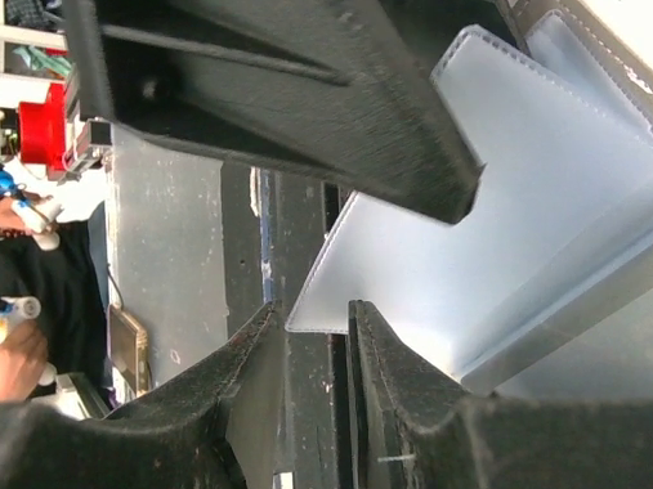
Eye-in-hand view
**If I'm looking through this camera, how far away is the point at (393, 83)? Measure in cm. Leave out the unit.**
9.2

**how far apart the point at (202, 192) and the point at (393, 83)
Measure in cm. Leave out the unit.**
30.7

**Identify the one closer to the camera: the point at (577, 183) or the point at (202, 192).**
point at (577, 183)

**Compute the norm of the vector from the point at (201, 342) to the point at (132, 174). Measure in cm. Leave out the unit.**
27.5

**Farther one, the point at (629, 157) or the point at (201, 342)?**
point at (201, 342)

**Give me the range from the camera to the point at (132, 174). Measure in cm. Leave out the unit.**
58.4

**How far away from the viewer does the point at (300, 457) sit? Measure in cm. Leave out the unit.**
27.6

